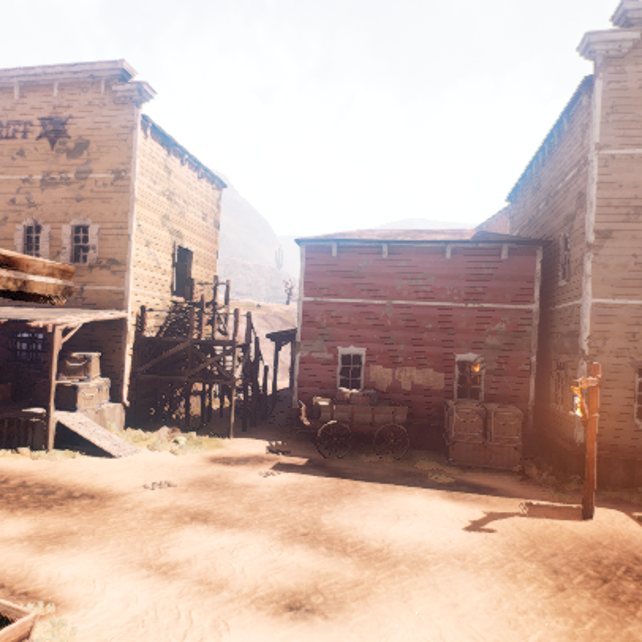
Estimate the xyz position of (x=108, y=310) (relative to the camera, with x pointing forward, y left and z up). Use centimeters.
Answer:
(1705, 737, 32)

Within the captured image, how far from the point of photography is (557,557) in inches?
355

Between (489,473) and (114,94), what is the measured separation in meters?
17.7

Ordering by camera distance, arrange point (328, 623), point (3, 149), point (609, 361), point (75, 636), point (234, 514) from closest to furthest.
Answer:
point (75, 636) → point (328, 623) → point (234, 514) → point (609, 361) → point (3, 149)

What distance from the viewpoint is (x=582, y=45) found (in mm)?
14521

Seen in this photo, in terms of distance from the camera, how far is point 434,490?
41.2 ft

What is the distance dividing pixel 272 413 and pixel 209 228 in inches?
374

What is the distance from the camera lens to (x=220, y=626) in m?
6.05

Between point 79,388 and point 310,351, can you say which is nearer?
point 79,388

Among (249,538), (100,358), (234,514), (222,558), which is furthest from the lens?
(100,358)

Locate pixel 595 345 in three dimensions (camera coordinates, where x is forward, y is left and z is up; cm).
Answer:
(1399, -731, -70)

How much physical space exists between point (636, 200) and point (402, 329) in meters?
7.56

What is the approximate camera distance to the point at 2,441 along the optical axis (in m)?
13.7

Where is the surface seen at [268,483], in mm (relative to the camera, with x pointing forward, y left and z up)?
(12256, 1344, -4008)

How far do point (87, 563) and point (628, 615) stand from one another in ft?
25.6

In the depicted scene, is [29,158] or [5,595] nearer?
[5,595]

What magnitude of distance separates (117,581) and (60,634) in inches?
54.4

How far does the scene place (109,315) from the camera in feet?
53.5

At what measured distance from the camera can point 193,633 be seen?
19.2 feet

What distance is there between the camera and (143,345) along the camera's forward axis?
18.2 metres

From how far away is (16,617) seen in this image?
5.19 metres

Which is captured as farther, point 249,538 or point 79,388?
point 79,388

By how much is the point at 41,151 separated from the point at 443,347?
635 inches
